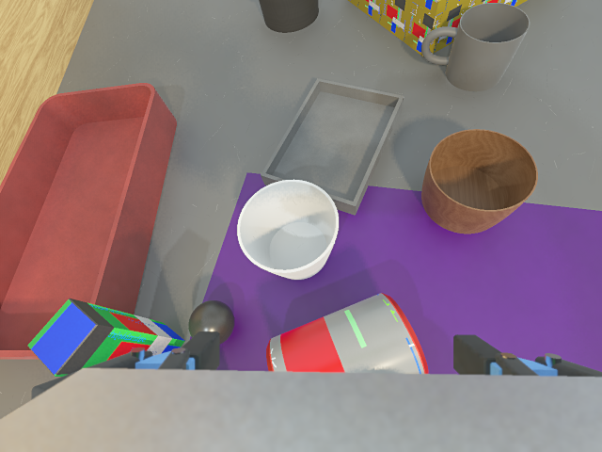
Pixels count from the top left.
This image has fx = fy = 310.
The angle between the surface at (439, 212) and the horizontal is 86 degrees.
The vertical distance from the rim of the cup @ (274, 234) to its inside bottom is 6 cm.
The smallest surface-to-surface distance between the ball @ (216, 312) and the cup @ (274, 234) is 5 cm.
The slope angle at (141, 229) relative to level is 90 degrees.
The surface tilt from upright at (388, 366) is 63 degrees.
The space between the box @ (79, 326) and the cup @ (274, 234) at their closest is 10 cm.
